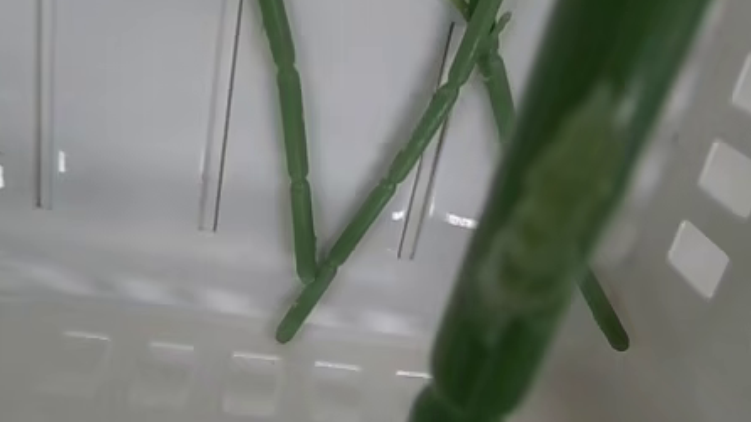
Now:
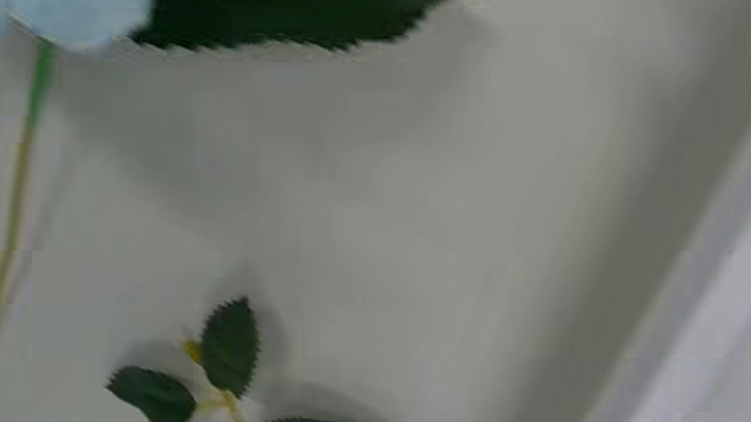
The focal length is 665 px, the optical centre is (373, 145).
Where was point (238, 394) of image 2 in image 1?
out of view
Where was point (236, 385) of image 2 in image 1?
out of view
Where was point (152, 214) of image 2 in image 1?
out of view
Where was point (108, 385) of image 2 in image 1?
out of view
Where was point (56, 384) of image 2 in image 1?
out of view
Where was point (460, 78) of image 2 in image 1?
out of view
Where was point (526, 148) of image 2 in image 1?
out of view
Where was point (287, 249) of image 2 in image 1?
out of view
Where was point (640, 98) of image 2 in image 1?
out of view
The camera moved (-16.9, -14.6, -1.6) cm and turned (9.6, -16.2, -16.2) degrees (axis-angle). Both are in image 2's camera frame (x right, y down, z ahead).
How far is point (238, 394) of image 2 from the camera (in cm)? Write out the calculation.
Same point in image 1: out of view, so can't triangulate
Depth by eye ≈ 25.5 cm
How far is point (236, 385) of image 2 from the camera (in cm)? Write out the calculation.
Same point in image 1: out of view, so can't triangulate
Depth by eye ≈ 25.5 cm
